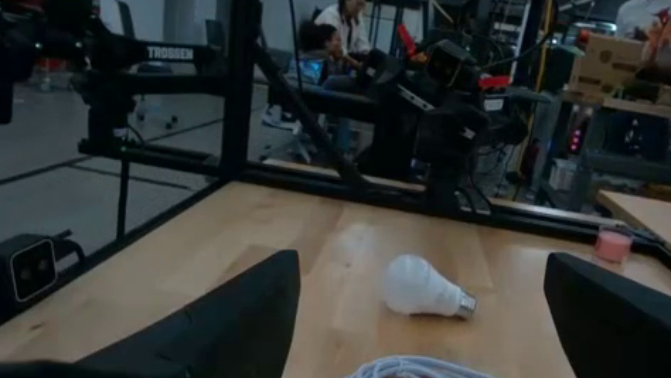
**Question:** What's the camera's distance to the spot at pixel x=583, y=138? No need to be exact.
**Answer:** about 90 in

**Question:** What's the camera's distance to the spot at pixel x=330, y=167? No need to be exact.
**Answer:** about 34 in

**Question:** What's the camera's distance to the spot at pixel x=245, y=30? No need to be exact.
**Answer:** about 29 in

**Question:** What's the camera's distance to the spot at pixel x=368, y=234? No need to be exact.
**Answer:** about 25 in

**Question:** What's the camera's distance to the spot at pixel x=465, y=166? No need to be exact.
**Answer:** about 29 in

**Question:** What's the camera's distance to the spot at pixel x=668, y=254? No need to be exact.
**Answer:** about 26 in

**Question:** Now find how far the spot at pixel x=583, y=138 is from the spot at pixel x=286, y=183. No need to be exact.
**Answer:** about 80 in

**Question:** What's the depth to the spot at pixel x=286, y=183? No need to be exact.
**Answer:** about 31 in

